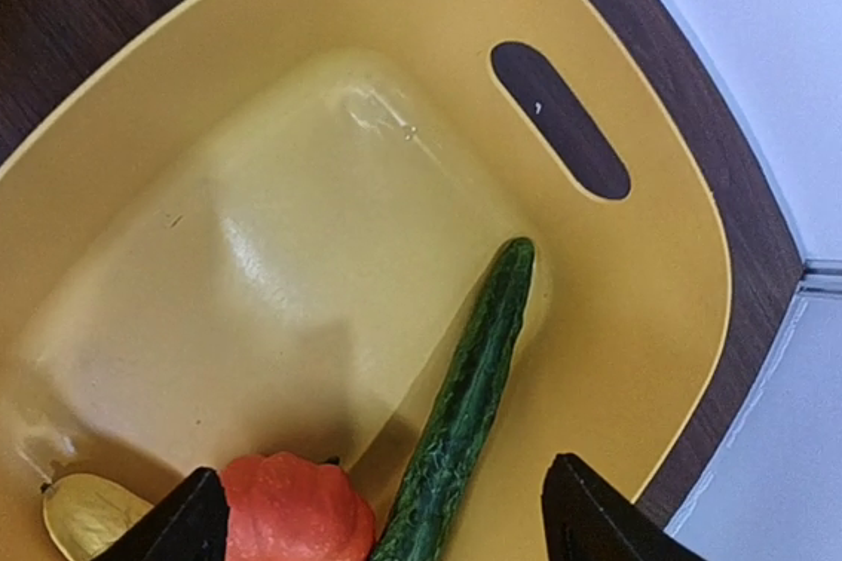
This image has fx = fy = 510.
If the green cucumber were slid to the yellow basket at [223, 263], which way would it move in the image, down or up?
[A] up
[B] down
[A] up
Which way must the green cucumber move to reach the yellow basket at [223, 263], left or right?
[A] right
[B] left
[B] left
